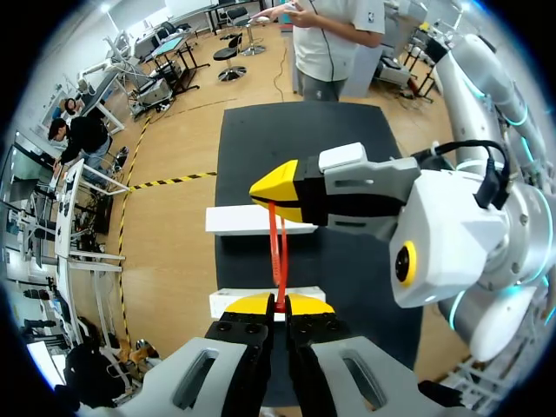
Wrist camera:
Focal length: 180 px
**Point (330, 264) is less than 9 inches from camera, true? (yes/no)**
no

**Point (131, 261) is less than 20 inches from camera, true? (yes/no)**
no

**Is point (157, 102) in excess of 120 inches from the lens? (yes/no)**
no

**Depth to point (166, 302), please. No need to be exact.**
~48 inches

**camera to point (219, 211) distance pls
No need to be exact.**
~17 inches

